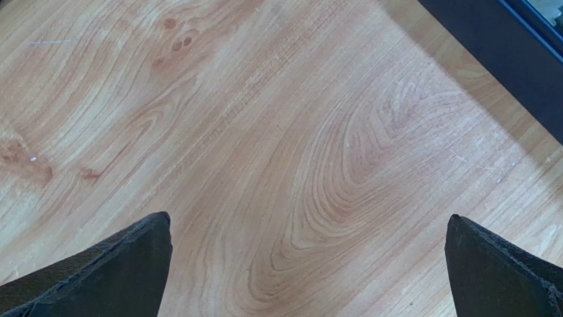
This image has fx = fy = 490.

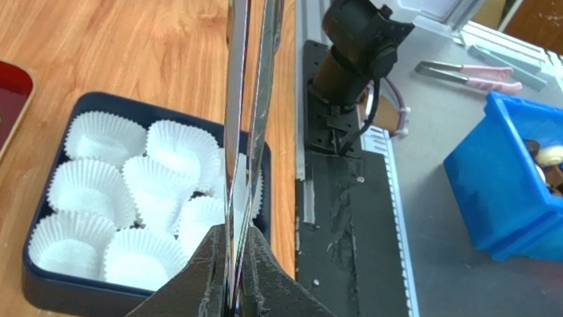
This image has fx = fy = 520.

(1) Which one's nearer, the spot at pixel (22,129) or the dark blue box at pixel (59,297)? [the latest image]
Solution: The dark blue box at pixel (59,297) is closest.
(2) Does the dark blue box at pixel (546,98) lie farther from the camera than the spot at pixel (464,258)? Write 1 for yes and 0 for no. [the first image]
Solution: 1
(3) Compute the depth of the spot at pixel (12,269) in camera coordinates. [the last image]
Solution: The depth is 380 millimeters.
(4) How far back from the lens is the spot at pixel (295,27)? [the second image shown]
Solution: Roughly 743 millimeters.
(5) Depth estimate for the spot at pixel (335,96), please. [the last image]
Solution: 628 millimeters.
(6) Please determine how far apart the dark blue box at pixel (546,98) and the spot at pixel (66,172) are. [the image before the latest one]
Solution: I get 218 millimeters.
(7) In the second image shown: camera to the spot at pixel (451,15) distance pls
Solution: The depth is 907 millimeters.
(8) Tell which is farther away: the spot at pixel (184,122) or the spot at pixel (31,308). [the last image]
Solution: That's the spot at pixel (184,122).
